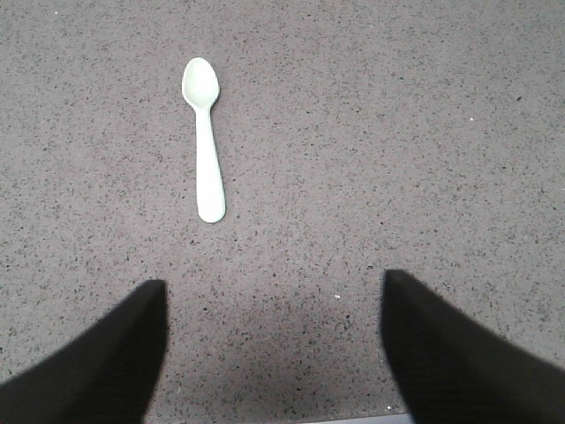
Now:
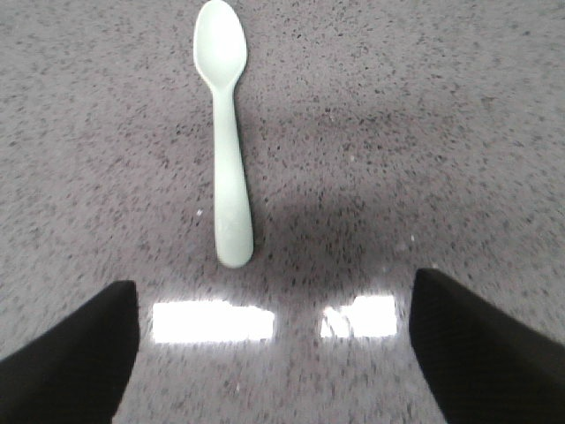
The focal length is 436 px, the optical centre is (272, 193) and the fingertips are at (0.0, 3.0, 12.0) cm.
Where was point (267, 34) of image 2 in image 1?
[232, 81]
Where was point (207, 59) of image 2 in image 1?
[192, 92]
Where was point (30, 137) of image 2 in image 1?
[59, 145]
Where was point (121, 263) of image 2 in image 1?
[123, 226]
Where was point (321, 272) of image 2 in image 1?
[276, 225]
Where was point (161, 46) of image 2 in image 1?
[159, 88]
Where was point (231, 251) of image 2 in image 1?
[209, 210]
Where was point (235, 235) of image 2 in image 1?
[211, 199]
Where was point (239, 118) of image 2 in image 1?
[213, 128]
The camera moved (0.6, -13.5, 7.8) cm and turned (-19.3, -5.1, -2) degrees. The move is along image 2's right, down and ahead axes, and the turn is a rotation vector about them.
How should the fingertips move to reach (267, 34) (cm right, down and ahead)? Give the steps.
Match in image 1: (232, 81)
Lens distortion: small
With the camera's turn undone = (232, 81) rotated by (19.3, 5.1, 2) degrees = (275, -98)
Parallax in y = -98 - 34 = -132 px
Pixels from centre = -98 - 193 = -291 px
Depth = (focal length * move down - pixels from centre * move ahead) / parallax = (436 * (-13.5) - (-291) * 7.8) / (-132) = (-5886 - (-2269.8)) / (-132) = -3616.2 / (-132) = 27.4 cm
Right of the camera = (x - centre x) * depth / focal length = (267 - 272) * 27.4 / 436 = -0.3 cm
Down from the camera = (y - centre y) * depth / focal length = (34 - 193) * 27.4 / 436 = -10.0 cm
From the fingertips = (right, down, depth) - fingertips = (-0.3, -10.0, 27.4) - (0.0, 3.0, 12.0) = (-0.3, -13.0, 15.4) cm
Between the fingers? no
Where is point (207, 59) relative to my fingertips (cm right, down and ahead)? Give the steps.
Match in image 1: (192, 92)
Lens distortion: small
With the camera's turn undone = (192, 92) rotated by (19.3, 5.1, 2) degrees = (230, -83)
Parallax in y = -83 - 59 = -142 px
Pixels from centre = -83 - 193 = -276 px
Depth = (focal length * move down - pixels from centre * move ahead) / parallax = (436 * (-13.5) - (-276) * 7.8) / (-142) = (-5886 - (-2152.8)) / (-142) = -3733.2 / (-142) = 26.3 cm
Right of the camera = (x - centre x) * depth / focal length = (207 - 272) * 26.3 / 436 = -3.9 cm
Down from the camera = (y - centre y) * depth / focal length = (59 - 193) * 26.3 / 436 = -8.1 cm
From the fingertips = (right, down, depth) - fingertips = (-3.9, -8.1, 26.3) - (0.0, 3.0, 12.0) = (-3.9, -11.1, 14.3) cm
Between the fingers? no
